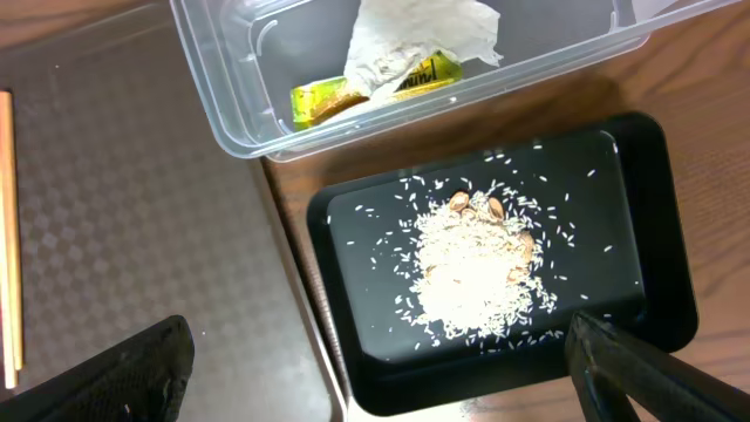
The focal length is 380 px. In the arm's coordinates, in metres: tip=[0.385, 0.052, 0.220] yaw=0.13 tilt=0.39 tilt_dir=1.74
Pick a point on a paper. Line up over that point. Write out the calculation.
Paper: at (407, 29)
Where the gripper would land: (377, 239)
Gap right in the image ≈ 0.022 m
Gap up in the image ≈ 0.162 m
Image right, in the arm's axes = (cos(yaw), sin(yaw)) = (cos(0.13), sin(0.13)) = (0.992, 0.130)
Image up, in the arm's axes = (-sin(yaw), cos(yaw)) = (-0.130, 0.992)
Move = gap right * image right + gap up * image up = 0.022 * (0.992, 0.130) + 0.162 * (-0.130, 0.992) = (0.001, 0.164) m
Goal = tip + move = (0.385, 0.052) + (0.001, 0.164) = (0.386, 0.216) m
Length of the move = sqrt(0.001^2 + 0.164^2) = 0.164 m
Lined up to begin with (within 0.02 m)? 0.164 >= 0.02, so no
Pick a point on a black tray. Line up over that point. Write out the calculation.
Black tray: at (631, 279)
Where the gripper would land: (377, 239)
Gap right in the image ≈ 0.219 m
Gap up in the image ≈ -0.035 m
Image right, in the arm's axes = (cos(yaw), sin(yaw)) = (cos(0.13), sin(0.13)) = (0.992, 0.130)
Image up, in the arm's axes = (-sin(yaw), cos(yaw)) = (-0.130, 0.992)
Move = gap right * image right + gap up * image up = 0.219 * (0.992, 0.130) + (-0.035) * (-0.130, 0.992) = (0.222, -0.006) m
Goal = tip + move = (0.385, 0.052) + (0.222, -0.006) = (0.607, 0.046) m
Length of the move = sqrt(0.222^2 + (-0.006)^2) = 0.222 m
Lined up to begin with (within 0.02 m)? 0.222 >= 0.02, so no
